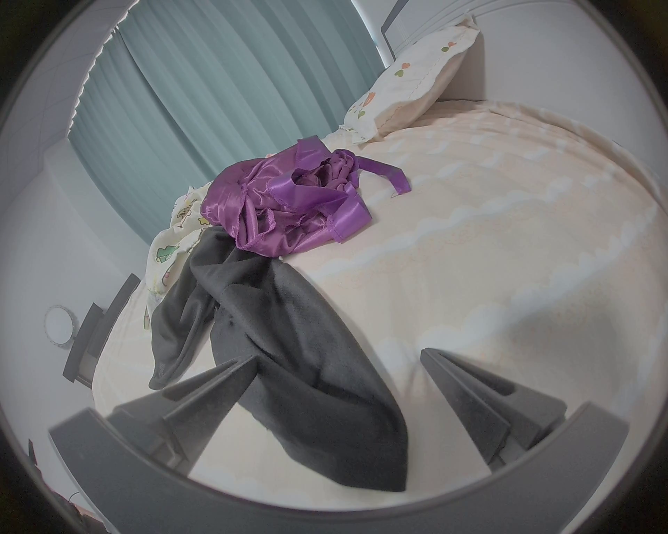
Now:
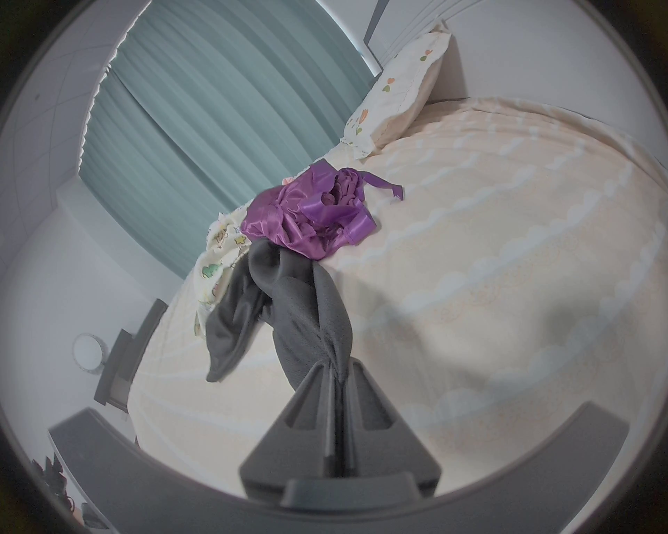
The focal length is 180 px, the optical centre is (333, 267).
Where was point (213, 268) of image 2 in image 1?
[169, 252]
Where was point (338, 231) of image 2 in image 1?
[318, 221]
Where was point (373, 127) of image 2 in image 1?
[378, 111]
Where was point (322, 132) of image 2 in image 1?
[322, 119]
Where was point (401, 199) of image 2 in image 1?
[406, 191]
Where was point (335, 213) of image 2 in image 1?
[314, 197]
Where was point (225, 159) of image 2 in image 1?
[216, 133]
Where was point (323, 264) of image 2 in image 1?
[295, 261]
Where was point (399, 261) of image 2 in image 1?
[402, 274]
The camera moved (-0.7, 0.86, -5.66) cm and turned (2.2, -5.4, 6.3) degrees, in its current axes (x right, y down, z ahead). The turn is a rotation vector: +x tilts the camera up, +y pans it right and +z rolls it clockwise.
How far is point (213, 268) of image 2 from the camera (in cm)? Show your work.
Match in image 1: (169, 252)
Lens distortion: too large to triangulate
Depth by eye ~ 28.9 cm
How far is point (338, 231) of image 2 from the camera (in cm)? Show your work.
Match in image 1: (318, 221)
Lens distortion: small
Without the rotation = (318, 221) rotated by (-2.2, 5.4, -6.3) degrees = (331, 229)
Disparity in x = 331 - 338 = -7 px, too small to triangulate
Depth by eye ~ 23.2 cm
